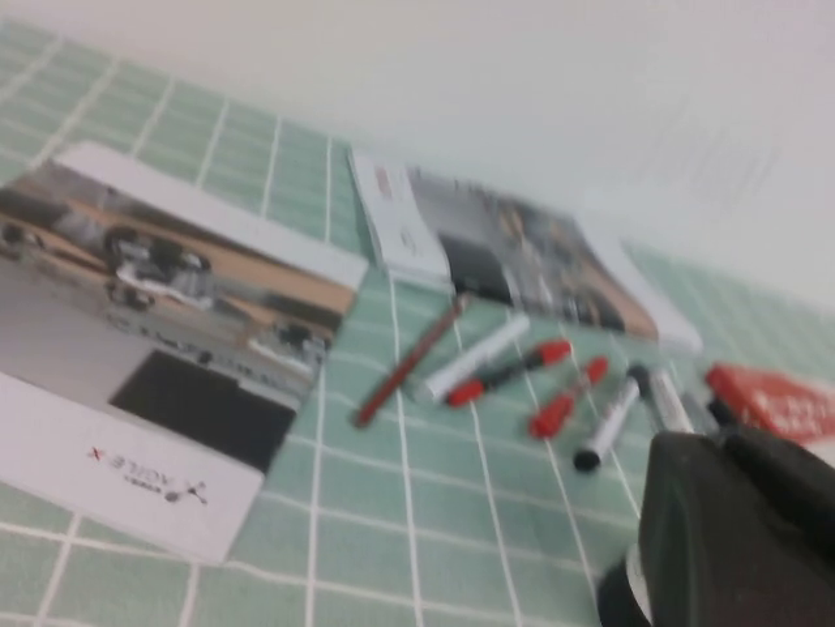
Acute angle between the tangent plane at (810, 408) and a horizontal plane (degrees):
2°
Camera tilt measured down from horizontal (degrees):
29°
